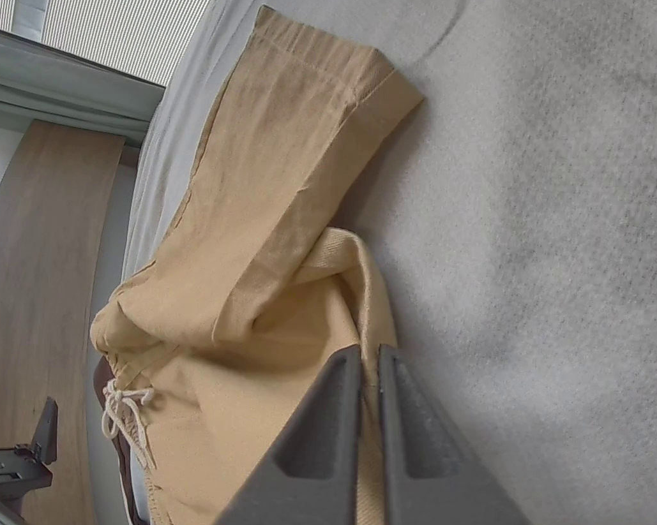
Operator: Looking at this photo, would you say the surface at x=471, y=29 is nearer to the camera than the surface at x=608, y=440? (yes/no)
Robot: No
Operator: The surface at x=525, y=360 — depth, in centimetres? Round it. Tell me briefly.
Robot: Maybe 8 cm.
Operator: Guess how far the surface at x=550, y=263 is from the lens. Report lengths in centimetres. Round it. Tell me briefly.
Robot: Approximately 7 cm.
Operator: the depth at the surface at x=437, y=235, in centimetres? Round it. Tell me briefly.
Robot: The depth is 10 cm.
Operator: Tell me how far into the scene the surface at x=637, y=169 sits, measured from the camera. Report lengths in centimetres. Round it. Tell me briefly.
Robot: 5 cm from the camera.
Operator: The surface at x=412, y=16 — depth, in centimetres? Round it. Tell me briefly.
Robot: It's 11 cm away.
